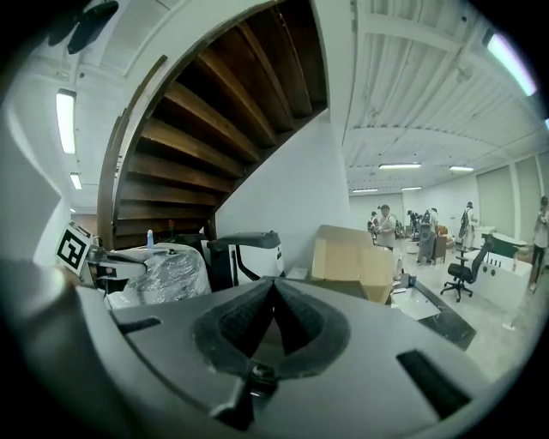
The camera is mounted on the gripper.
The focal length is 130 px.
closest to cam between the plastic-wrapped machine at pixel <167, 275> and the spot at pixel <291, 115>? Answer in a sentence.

The nearer one is the plastic-wrapped machine at pixel <167, 275>.

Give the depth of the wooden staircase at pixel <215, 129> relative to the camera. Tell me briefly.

Somewhere near 32.3 inches.

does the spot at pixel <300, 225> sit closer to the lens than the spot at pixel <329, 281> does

no

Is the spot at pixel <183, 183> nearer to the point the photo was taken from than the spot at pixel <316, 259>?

no

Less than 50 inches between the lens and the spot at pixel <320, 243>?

yes

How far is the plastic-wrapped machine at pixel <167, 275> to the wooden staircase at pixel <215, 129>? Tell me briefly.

39.2 inches

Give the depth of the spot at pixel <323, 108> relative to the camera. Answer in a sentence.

I'd estimate 47.3 inches.

